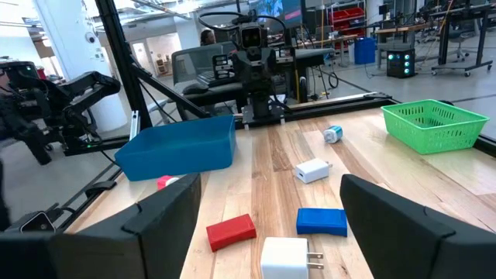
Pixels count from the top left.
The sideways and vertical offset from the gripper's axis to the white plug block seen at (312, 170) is 99mm to the right and 141mm down.
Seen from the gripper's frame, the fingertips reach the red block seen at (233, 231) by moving 30mm to the left, 171mm down and 171mm forward.
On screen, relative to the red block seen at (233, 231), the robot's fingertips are higher.
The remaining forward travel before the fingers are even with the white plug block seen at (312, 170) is 288mm.
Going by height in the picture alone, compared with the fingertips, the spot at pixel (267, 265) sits lower.
